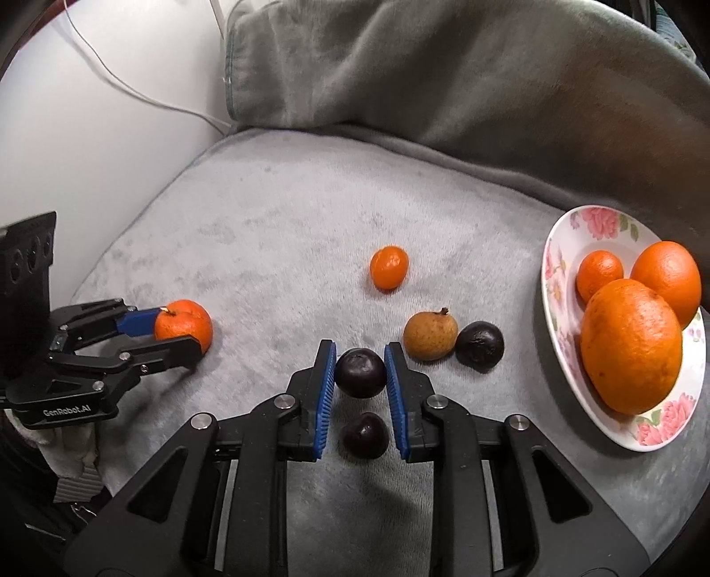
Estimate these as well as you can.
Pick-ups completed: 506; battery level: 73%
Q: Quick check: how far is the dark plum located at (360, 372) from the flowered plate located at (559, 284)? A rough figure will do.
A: approximately 13 centimeters
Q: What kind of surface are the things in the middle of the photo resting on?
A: A grey cloth
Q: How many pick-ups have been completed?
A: 506 pick-ups
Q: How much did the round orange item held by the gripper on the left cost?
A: Can't tell from the photo
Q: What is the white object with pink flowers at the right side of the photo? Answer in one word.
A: Plate
